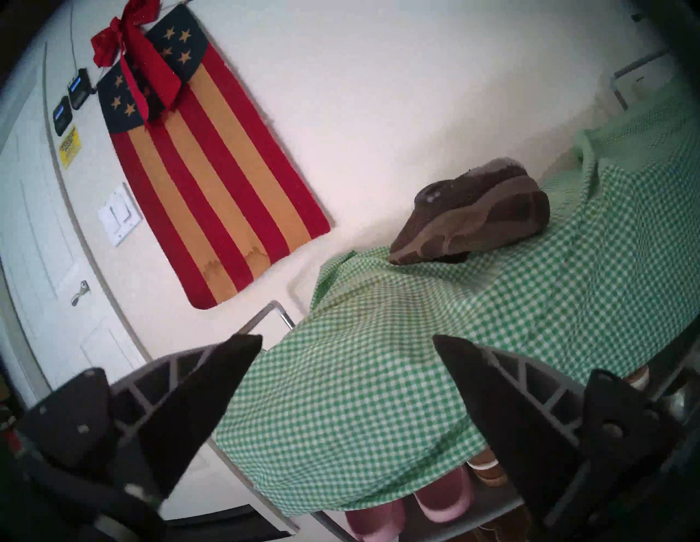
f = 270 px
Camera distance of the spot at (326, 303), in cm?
30.5 centimetres or so.
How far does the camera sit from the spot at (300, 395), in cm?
The spot at (300, 395) sits about 20.1 centimetres away.
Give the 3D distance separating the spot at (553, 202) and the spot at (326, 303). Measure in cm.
Just about 26.7 centimetres.
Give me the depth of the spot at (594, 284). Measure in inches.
It's 6.4 inches away.
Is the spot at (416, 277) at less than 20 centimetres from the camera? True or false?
false
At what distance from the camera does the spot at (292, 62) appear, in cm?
Its depth is about 49.3 centimetres.
